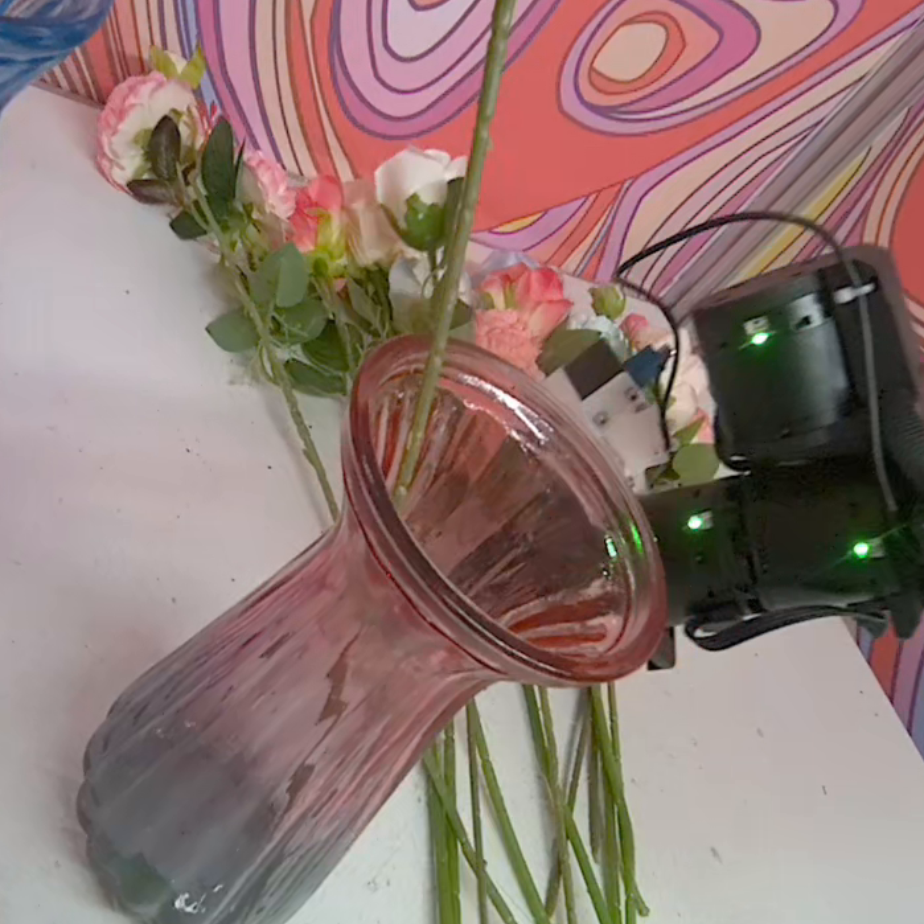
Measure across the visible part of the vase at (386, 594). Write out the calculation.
Actual size ≈ 21.7 cm
Endpoints: (78, 816), (598, 442)
Size in the image = √((598 − 78)² + (816 − 442)²) = 641 px
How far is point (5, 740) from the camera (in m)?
0.343
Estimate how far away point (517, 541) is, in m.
0.260
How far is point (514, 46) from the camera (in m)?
0.711
